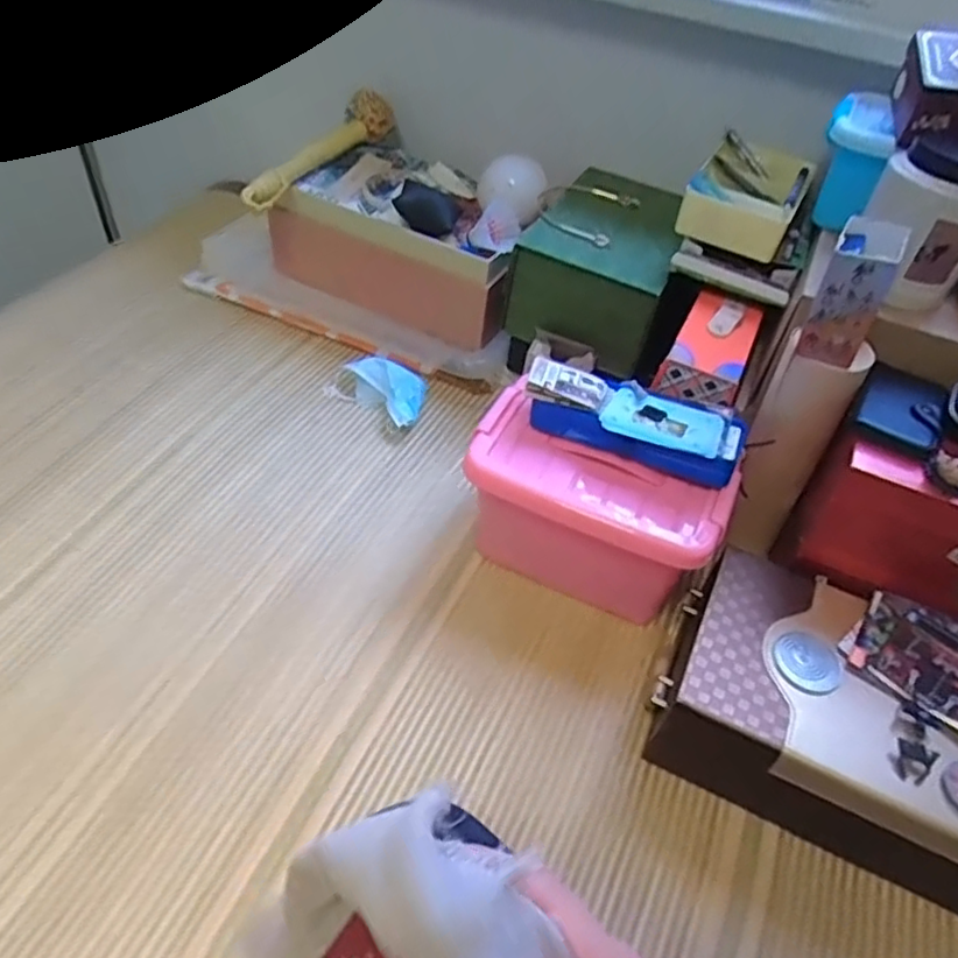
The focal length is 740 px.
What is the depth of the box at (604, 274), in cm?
99.0
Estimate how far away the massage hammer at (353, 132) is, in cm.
102.2
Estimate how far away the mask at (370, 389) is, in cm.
97.7
